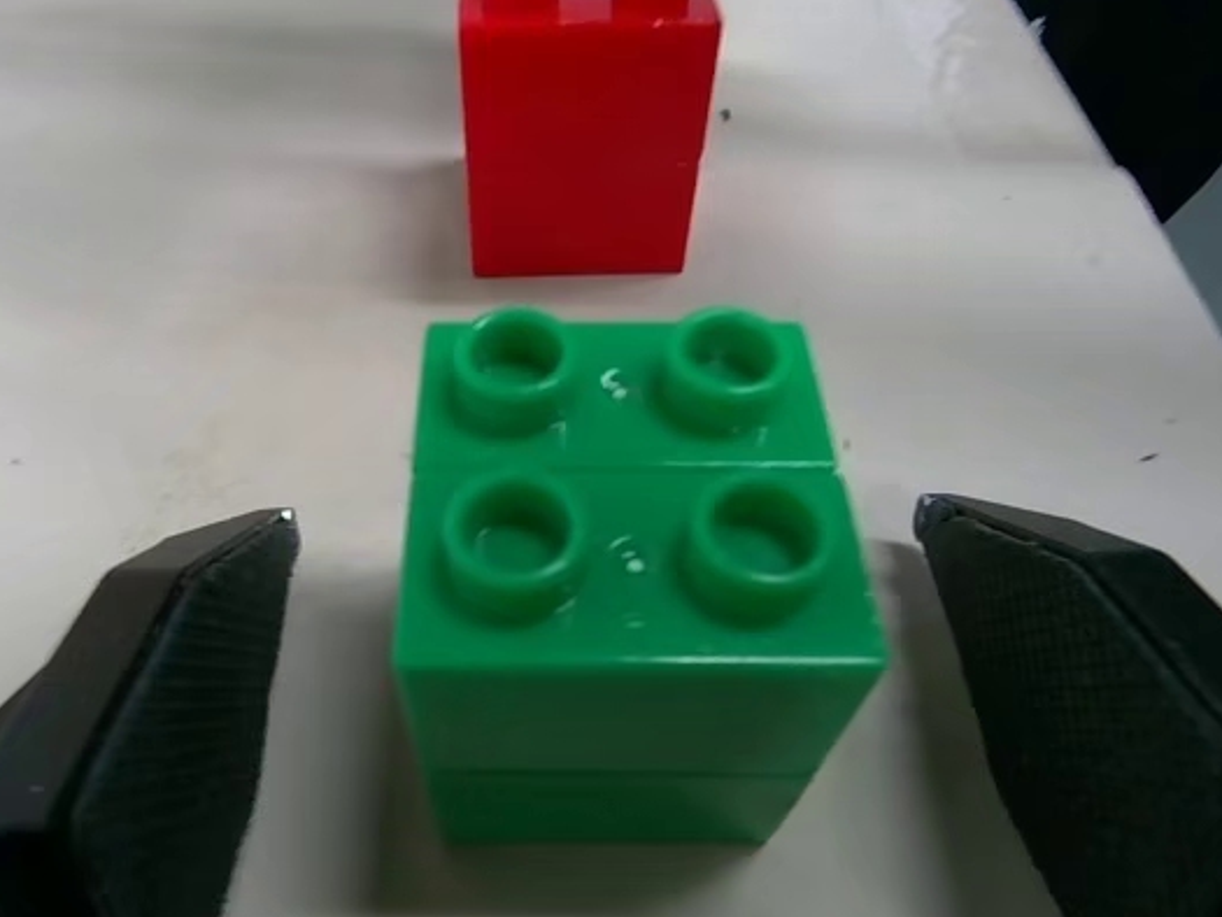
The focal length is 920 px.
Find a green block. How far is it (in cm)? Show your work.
Position in the image: (485, 808)
Edge pixels: (434, 807), (792, 807)
Apparent span = 792 - 434 = 358 px
Actual span ~ 3.0 cm
Distance = focal length * actual span / apparent span = 920 * 3.0 / 358 = 7.7 cm
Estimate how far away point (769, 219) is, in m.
0.140
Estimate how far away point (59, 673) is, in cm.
6.4
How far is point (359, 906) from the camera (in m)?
0.081
